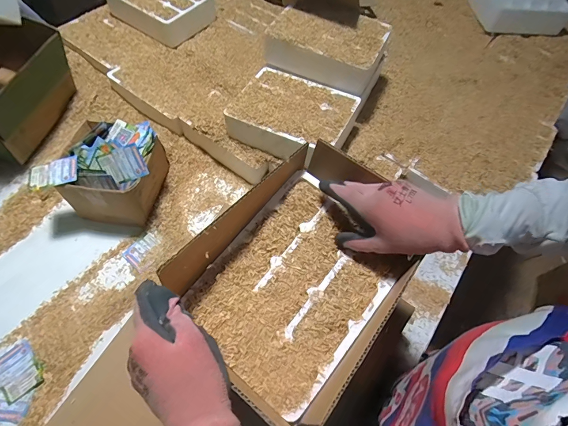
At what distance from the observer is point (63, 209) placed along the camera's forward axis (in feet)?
2.331

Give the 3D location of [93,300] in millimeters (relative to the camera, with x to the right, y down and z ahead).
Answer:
(-352, 162, 624)

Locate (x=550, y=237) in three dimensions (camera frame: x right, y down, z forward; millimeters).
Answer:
(255, 23, 322)

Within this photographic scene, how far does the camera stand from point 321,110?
0.704m

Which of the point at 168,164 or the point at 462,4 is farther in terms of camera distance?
the point at 462,4

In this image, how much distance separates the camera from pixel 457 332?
536mm

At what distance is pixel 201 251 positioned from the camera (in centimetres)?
33.4

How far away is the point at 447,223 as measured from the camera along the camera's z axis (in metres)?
0.339

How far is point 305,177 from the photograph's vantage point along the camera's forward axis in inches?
17.81

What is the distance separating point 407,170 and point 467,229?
1.442 feet

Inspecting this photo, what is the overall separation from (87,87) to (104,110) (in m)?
0.097

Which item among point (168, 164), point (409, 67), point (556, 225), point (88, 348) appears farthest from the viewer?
point (409, 67)

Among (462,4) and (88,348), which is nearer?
(88,348)

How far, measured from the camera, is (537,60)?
3.142 feet

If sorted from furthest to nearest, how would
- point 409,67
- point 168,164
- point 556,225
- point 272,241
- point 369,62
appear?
point 409,67 > point 168,164 > point 369,62 > point 272,241 > point 556,225

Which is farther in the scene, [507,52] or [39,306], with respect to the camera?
[507,52]

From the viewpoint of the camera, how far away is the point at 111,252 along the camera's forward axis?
67.2 cm

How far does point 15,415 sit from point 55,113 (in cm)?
62.8

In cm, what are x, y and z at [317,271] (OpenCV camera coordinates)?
(4.0, 7.0, 40.5)

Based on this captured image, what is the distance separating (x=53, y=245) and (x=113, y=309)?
19.8 cm

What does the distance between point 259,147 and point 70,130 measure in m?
0.482

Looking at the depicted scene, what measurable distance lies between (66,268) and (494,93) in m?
1.083

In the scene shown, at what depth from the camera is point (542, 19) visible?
96.7 cm
